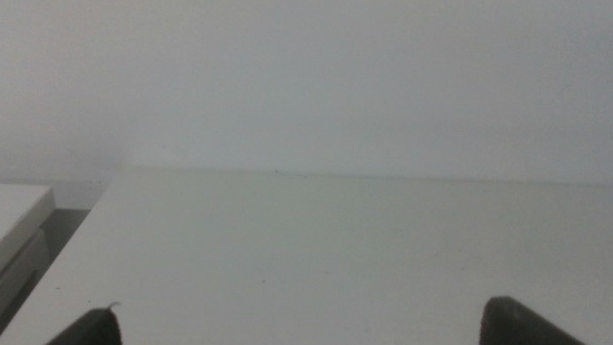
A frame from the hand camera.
depth of pixel x=502, y=46 Answer: Roughly 23.3 in from the viewpoint.
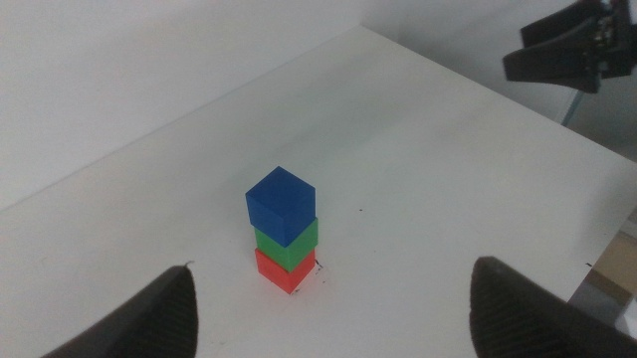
depth of pixel x=277, y=177 Answer: Roughly 17.8 in from the viewpoint.
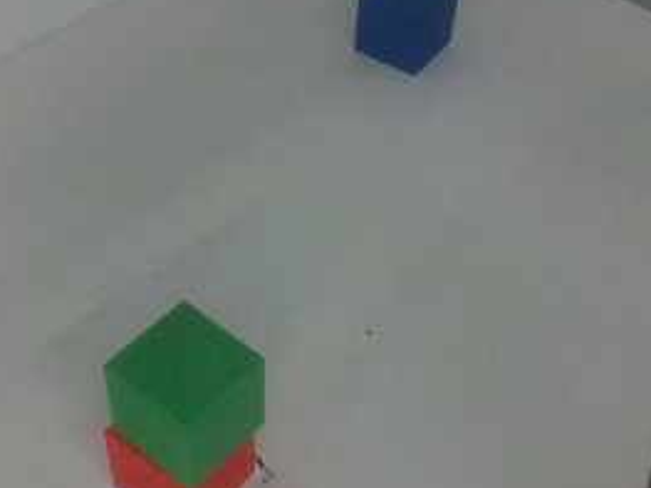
depth of pixel x=362, y=325 Answer: Roughly 24.1 in from the viewpoint.
